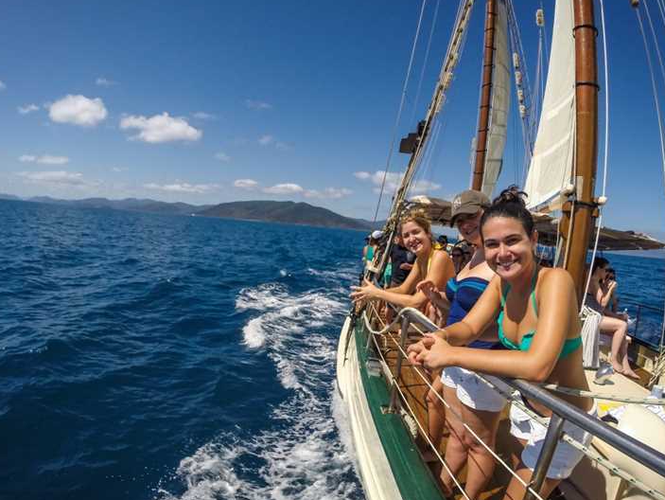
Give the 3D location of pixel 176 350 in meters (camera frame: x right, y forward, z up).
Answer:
(-3.60, 9.19, -2.34)

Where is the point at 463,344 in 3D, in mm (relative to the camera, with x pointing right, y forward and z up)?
(767, 2171, -543)

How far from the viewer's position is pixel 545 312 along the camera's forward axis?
162 centimetres

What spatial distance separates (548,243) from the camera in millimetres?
9519

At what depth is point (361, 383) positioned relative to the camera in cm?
466

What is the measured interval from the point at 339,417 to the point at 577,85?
5900 millimetres

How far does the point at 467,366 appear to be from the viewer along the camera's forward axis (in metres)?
1.70

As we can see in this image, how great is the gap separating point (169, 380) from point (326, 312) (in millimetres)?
6845

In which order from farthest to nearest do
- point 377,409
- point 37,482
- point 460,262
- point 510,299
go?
point 460,262 > point 37,482 > point 377,409 > point 510,299

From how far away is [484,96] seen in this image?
995 cm

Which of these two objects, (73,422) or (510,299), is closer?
(510,299)

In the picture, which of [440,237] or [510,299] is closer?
[510,299]

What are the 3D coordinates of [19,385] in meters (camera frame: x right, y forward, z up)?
(-5.23, 6.82, -2.27)

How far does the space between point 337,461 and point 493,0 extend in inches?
467

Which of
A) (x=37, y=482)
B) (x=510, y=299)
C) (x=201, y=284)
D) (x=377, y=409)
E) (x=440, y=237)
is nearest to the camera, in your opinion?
(x=510, y=299)

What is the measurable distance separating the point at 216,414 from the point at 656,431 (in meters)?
5.95

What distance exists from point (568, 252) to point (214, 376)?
669cm

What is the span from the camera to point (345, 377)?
6.05 metres

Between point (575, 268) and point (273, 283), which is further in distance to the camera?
point (273, 283)

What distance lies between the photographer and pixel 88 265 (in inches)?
812

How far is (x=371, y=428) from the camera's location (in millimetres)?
3852

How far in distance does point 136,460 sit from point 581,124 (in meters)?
6.89

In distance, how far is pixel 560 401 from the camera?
1.53m
